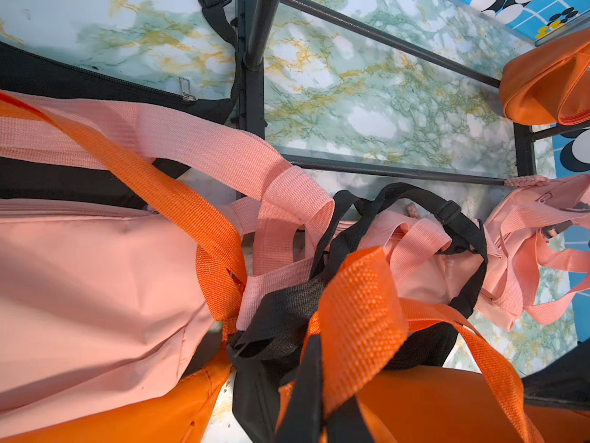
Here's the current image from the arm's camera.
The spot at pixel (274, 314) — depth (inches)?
The spot at pixel (274, 314) is at a depth of 6.7 inches.
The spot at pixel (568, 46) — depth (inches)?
The spot at pixel (568, 46) is at a depth of 11.8 inches.
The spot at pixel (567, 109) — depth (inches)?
The spot at pixel (567, 109) is at a depth of 14.2 inches.
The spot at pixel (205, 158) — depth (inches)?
The spot at pixel (205, 158) is at a depth of 7.0 inches.
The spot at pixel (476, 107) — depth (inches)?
The spot at pixel (476, 107) is at a depth of 17.3 inches.
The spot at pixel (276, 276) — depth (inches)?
The spot at pixel (276, 276) is at a depth of 7.3 inches.
